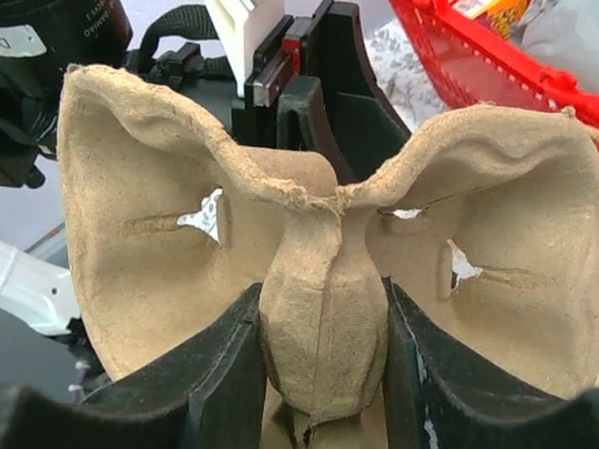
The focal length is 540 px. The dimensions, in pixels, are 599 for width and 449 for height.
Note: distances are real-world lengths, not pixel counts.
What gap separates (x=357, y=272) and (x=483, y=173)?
4.0 cm

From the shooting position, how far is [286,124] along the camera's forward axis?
0.627 ft

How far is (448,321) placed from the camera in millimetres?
163

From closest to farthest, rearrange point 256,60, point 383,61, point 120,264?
point 120,264
point 256,60
point 383,61

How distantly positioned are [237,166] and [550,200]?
0.279 ft

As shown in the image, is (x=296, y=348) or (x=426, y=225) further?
(x=426, y=225)

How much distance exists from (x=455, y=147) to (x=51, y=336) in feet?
1.876

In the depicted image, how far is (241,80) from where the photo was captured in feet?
0.665

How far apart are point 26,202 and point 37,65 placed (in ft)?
2.401

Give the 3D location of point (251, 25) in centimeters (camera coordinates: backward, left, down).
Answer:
(-19.4, 1.7, -7.2)

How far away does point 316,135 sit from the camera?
0.636 ft

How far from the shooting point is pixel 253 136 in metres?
0.212

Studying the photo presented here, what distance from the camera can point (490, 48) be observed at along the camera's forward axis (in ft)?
1.304

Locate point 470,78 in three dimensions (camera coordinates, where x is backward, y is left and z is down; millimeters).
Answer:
(-514, -168, -144)

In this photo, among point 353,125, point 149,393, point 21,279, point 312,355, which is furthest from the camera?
point 21,279

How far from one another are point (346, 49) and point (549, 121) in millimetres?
147

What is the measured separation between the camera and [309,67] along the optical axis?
9.16 inches

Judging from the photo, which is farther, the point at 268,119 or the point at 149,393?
the point at 268,119

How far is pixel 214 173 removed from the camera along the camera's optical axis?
150mm

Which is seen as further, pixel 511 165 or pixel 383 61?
pixel 383 61

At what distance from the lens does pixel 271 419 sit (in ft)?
0.424

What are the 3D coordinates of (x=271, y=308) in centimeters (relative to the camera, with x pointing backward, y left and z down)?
(-11.8, 0.6, 1.8)

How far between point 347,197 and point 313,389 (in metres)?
0.044
